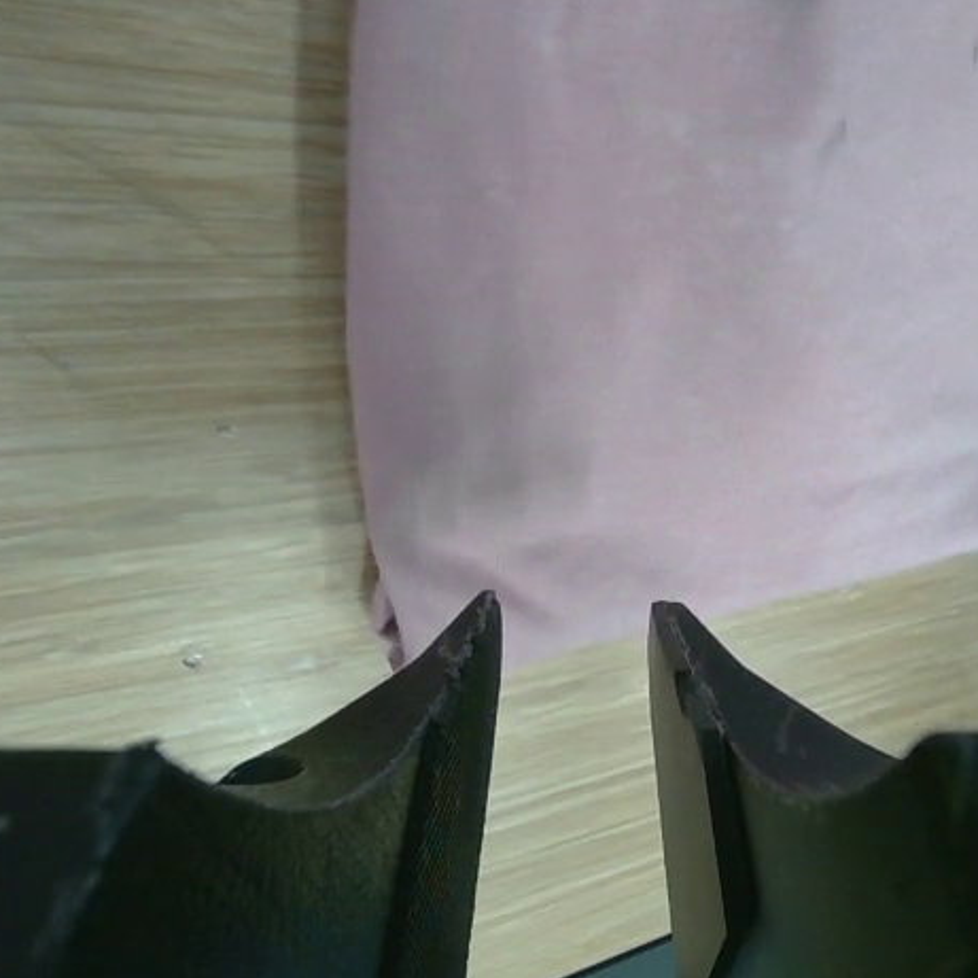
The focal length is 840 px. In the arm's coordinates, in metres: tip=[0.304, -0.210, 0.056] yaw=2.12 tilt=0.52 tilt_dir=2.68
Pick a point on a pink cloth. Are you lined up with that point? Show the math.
Pink cloth: pixel (735, 287)
Going straight down, the gripper lands at: (503, 506)
Gap right in the picture ≈ 0.053 m
Gap up in the picture ≈ 0.040 m
Picture right, in the arm's axes = (cos(yaw), sin(yaw)) = (cos(2.12), sin(2.12)) = (-0.522, 0.853)
Picture up, in the arm's axes = (-sin(yaw), cos(yaw)) = (-0.853, -0.522)
Move = gap right × picture right + gap up × picture up = 0.053 × (-0.522, 0.853) + 0.040 × (-0.853, -0.522) = (-0.062, 0.024) m
New position = tip + move = (0.304, -0.210) + (-0.062, 0.024) = (0.242, -0.186) m
Length of the move = √((-0.062)² + 0.024²) = 0.066 m
Lined up (within 0.02 m)? 0.066 ≥ 0.02, so no
